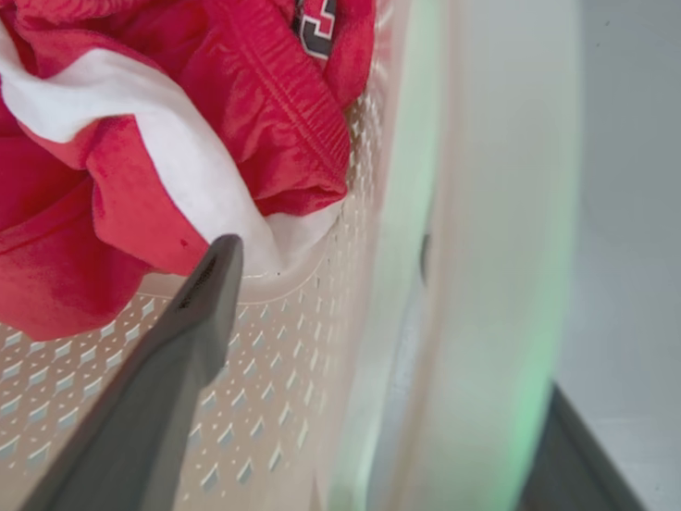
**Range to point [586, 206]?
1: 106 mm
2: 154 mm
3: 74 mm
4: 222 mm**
4: 222 mm

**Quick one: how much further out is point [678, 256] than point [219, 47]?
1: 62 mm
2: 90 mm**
1: 62 mm

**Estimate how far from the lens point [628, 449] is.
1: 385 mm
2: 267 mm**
2: 267 mm

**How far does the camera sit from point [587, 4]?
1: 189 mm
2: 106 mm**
1: 189 mm

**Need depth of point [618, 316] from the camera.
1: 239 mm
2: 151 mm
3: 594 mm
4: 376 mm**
1: 239 mm

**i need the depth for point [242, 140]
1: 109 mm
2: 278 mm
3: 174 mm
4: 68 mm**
3: 174 mm

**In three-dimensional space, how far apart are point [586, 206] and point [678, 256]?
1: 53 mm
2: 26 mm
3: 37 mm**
1: 53 mm

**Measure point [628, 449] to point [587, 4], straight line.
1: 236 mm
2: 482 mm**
1: 236 mm

